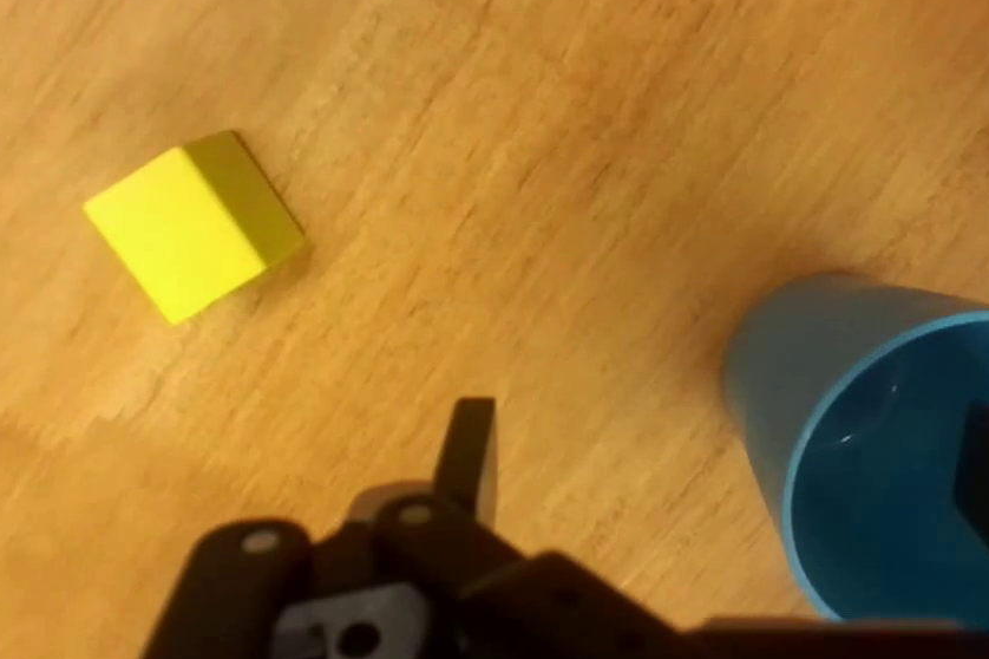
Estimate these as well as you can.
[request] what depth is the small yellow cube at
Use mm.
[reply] 203 millimeters
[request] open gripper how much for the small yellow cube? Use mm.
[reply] 41 millimeters
